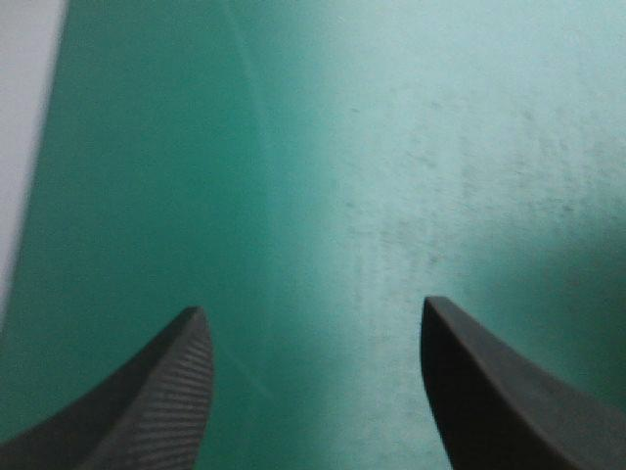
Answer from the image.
Give me the range from the camera to the spot at (145, 150).
Roughly 40.9 centimetres from the viewpoint.
Give me the range from the camera to the spot at (66, 313).
Roughly 37.1 centimetres from the viewpoint.
Give me the range from the camera to the spot at (359, 81).
Roughly 41.6 centimetres from the viewpoint.
Give me the range from the camera to the spot at (220, 447).
Roughly 34.1 centimetres from the viewpoint.
Give me the range from the camera to the spot at (99, 448).
Roughly 6.5 centimetres from the viewpoint.
Give me the range from the camera to the spot at (211, 283).
Roughly 37.3 centimetres from the viewpoint.
